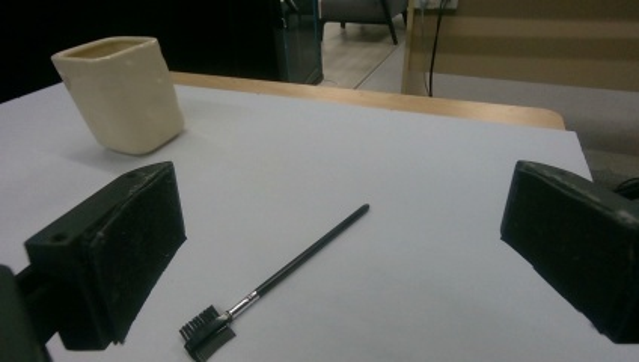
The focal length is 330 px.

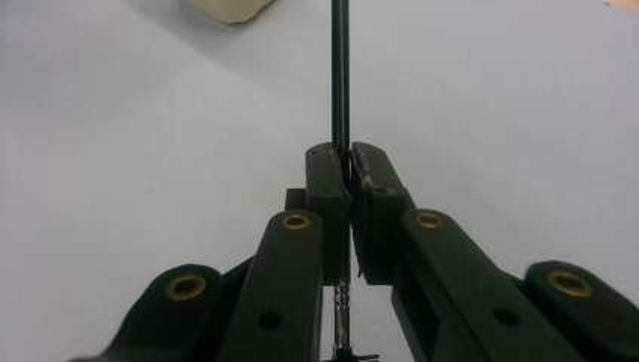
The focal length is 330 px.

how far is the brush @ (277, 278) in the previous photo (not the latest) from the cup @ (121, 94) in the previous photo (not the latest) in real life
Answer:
Best guess: 24.6 cm.
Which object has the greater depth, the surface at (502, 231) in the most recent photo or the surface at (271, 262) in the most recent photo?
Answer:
That's the surface at (502, 231) in the most recent photo.
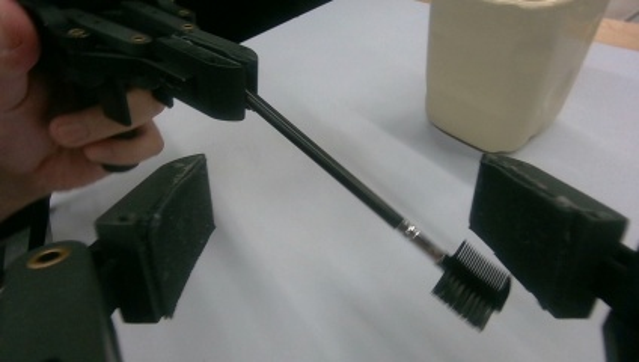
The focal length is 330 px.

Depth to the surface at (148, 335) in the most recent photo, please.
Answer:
Maybe 19.6 cm.
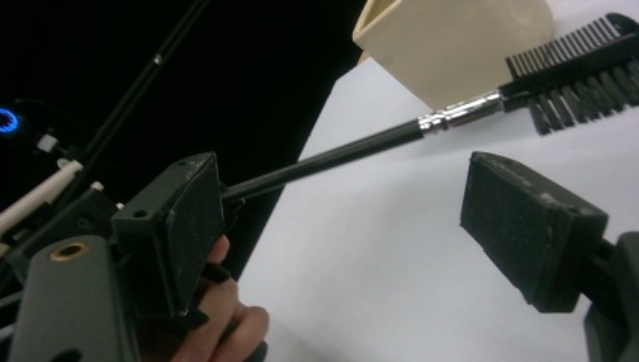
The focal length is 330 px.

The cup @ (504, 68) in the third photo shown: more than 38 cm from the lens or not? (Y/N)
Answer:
N
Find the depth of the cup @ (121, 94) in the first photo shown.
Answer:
I'd estimate 32.0 cm.
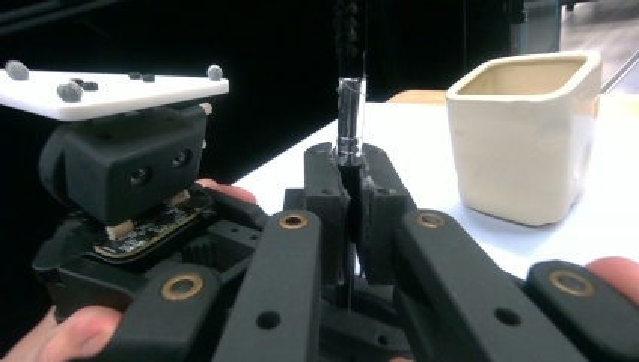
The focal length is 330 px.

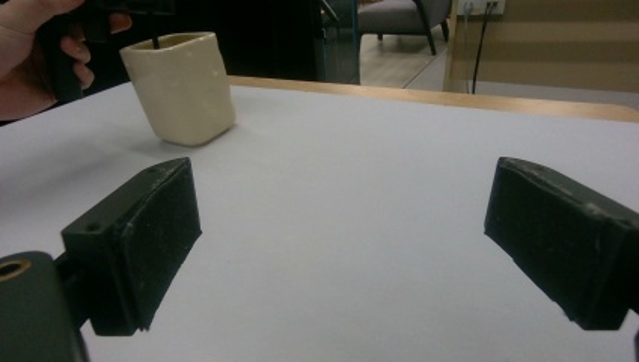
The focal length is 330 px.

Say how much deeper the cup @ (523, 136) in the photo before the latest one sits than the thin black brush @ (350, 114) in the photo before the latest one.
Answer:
Around 11.8 cm, I think.
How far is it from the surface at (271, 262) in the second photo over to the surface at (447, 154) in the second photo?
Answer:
About 18.2 cm, straight-line.
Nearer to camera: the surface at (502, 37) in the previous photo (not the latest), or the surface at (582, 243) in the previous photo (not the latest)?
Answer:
The surface at (582, 243) in the previous photo (not the latest) is nearer the lens.
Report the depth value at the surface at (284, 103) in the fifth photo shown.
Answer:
Looks like 124.3 cm.
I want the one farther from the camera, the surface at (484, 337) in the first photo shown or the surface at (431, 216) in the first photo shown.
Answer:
The surface at (431, 216) in the first photo shown is deeper.
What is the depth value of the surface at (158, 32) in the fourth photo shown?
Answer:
It's about 106.2 cm away.
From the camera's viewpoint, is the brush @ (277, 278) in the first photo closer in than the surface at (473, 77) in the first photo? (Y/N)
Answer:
Y
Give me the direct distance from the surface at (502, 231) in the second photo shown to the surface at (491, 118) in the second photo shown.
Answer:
Around 8.0 cm, point to point.
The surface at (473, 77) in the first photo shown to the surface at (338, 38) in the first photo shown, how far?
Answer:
approx 237.2 cm
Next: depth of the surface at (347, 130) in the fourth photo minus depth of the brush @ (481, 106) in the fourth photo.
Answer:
It's 35.0 cm farther away.
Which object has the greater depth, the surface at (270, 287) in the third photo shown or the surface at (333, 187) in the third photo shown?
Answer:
That's the surface at (333, 187) in the third photo shown.
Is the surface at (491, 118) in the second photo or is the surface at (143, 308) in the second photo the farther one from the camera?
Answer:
The surface at (491, 118) in the second photo is further.
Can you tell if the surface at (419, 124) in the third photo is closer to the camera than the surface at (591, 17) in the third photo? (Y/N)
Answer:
N
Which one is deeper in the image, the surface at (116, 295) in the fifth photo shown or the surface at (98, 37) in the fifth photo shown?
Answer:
The surface at (98, 37) in the fifth photo shown is deeper.
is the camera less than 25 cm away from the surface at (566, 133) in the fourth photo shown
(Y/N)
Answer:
Y
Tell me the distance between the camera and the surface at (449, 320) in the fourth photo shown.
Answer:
The depth is 18.2 cm.
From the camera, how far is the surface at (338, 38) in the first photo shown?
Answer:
360.6 cm.
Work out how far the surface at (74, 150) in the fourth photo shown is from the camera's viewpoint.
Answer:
90.9 cm from the camera.
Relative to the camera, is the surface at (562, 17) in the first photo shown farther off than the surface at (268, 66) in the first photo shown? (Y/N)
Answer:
N
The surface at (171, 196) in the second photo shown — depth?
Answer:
The depth is 20.5 cm.
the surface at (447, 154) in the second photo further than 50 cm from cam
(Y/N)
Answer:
N
